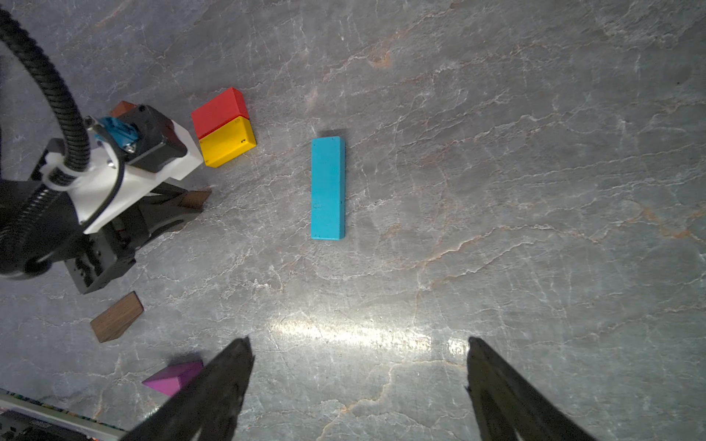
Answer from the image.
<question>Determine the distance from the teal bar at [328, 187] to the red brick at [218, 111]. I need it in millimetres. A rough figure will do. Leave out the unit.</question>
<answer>144</answer>
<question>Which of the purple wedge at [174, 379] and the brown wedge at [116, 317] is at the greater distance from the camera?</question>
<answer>brown wedge</answer>
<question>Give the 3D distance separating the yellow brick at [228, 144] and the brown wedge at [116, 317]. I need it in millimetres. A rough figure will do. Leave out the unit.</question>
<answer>255</answer>
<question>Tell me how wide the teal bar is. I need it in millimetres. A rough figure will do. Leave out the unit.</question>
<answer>32</answer>
